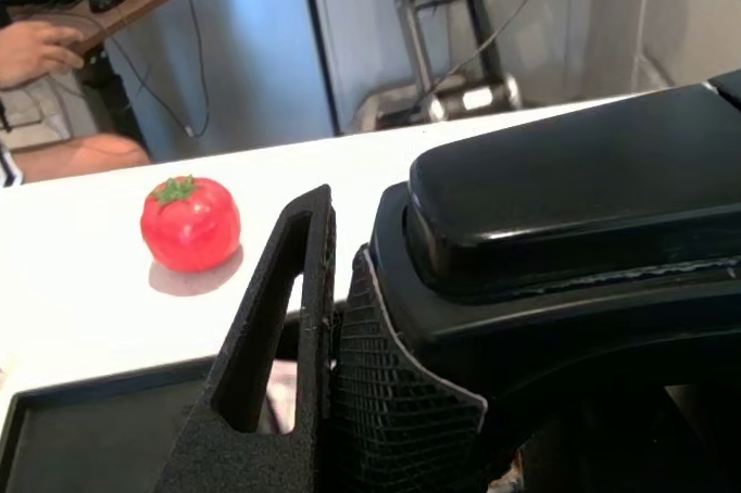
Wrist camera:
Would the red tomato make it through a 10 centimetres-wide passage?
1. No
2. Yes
2
